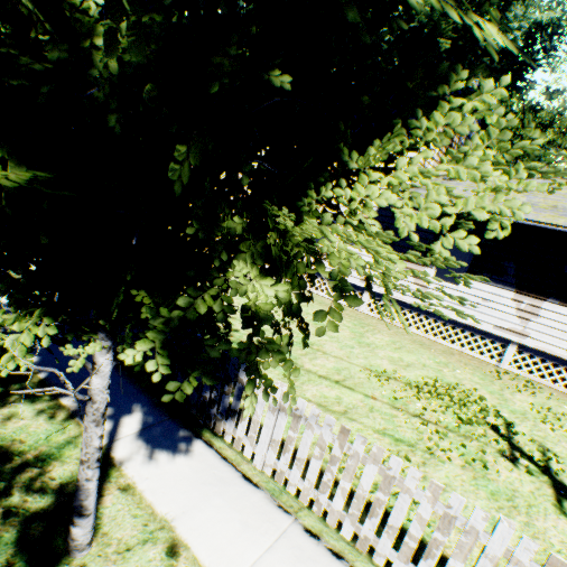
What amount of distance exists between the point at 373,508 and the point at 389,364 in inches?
249

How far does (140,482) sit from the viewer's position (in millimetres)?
3888

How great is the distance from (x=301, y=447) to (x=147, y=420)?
7.40 ft

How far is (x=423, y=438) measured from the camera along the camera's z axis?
261 inches

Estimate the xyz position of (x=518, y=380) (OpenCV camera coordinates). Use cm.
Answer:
(706, 299, 1142)

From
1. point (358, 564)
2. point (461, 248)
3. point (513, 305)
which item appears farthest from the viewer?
point (513, 305)

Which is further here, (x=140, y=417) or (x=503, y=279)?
(x=503, y=279)

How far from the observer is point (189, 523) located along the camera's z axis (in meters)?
3.58

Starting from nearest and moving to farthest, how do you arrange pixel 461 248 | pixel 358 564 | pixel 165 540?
pixel 461 248
pixel 165 540
pixel 358 564

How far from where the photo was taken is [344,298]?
1.88 m

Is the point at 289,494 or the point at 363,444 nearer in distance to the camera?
the point at 363,444

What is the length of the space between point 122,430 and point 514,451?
23.5 ft

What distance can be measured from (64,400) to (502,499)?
263 inches

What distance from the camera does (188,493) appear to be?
393cm

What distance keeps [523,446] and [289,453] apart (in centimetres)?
564

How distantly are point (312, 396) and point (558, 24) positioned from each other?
33585 millimetres

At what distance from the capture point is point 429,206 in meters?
1.38

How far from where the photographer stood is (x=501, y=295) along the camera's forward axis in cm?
1205

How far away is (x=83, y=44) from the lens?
1362 millimetres

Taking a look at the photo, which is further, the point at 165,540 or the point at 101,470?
the point at 101,470

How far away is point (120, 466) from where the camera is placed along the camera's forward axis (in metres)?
4.01

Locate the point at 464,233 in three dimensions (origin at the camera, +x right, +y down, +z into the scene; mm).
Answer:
(629, -171, 1329)

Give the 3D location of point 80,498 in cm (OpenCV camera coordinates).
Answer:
(-173, 182, 283)
